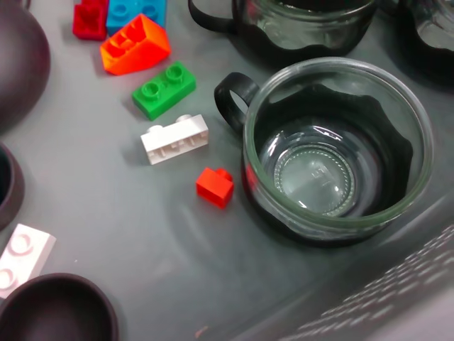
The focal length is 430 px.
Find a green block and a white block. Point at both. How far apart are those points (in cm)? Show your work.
Green block: at (164, 90), depth ≈ 22.6 cm
White block: at (164, 142), depth ≈ 21.0 cm
Difference in the image plane ≈ 2.8 cm
Depth difference = 22.6 - 21.0 = 1.6 cm
Total distance = √(difference in the image plane² + depth difference²) = √(2.8² + 1.6²) = 3.2 cm
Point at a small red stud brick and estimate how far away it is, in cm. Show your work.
Position in the image: (213, 185)
Edges: (200, 175), (231, 194)
Size in the image = √((231 - 200)² + (194 - 175)²) = 36 px
Actual size ≈ 1.7 cm
Depth = focal length · actual size / size in the image = 430 · 1.7 / 36 = 20.3 cm
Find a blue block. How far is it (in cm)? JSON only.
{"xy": [123, 11], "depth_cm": 24.1}
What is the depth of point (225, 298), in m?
0.195
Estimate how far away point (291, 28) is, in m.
0.203
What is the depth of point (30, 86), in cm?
21.4
